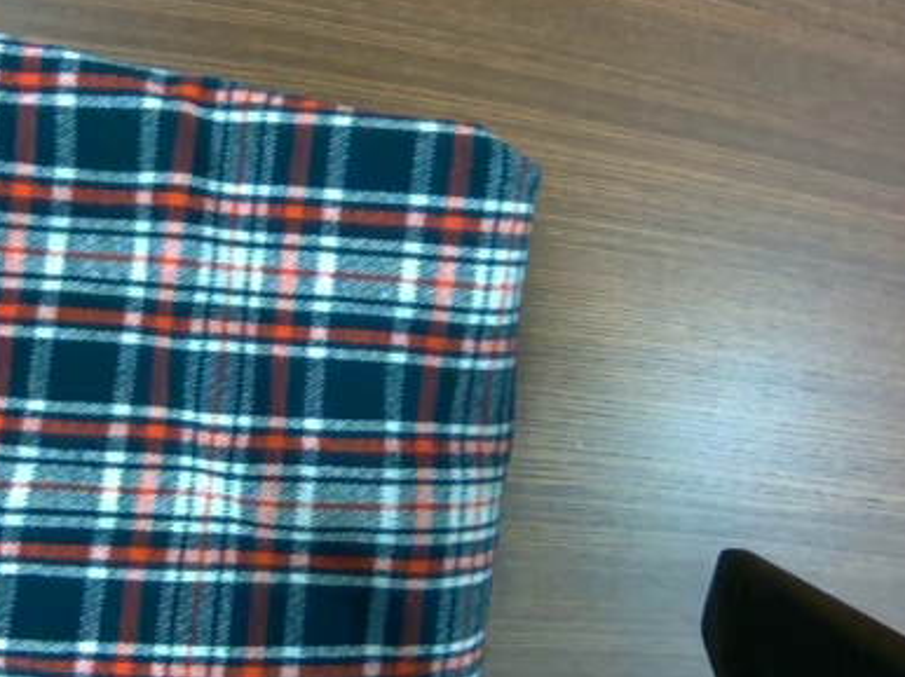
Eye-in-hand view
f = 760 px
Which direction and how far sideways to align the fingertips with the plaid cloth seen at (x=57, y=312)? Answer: 3.4 in left
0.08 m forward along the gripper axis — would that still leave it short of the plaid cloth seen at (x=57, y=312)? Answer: yes
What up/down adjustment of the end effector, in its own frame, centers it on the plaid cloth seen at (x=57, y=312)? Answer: 1.1 in down
